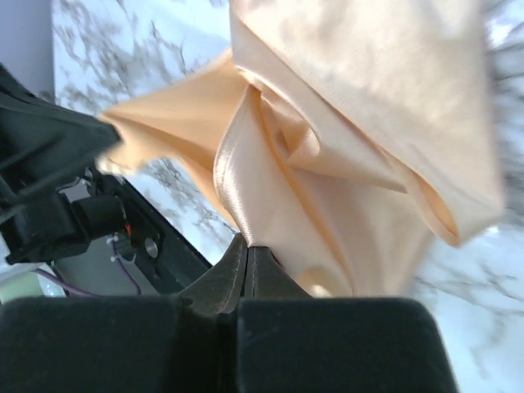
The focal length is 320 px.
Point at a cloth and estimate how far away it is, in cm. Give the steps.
Location: (336, 135)
Edges: (116, 148), (495, 148)
Size in the image = 495 - 116 = 379 px
True size: about 23.5 cm
Depth = focal length * true size / size in the image = 320 * 23.5 / 379 = 19.8 cm
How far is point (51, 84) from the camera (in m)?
0.591
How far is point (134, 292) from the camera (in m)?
0.541
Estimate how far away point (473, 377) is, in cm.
23.5
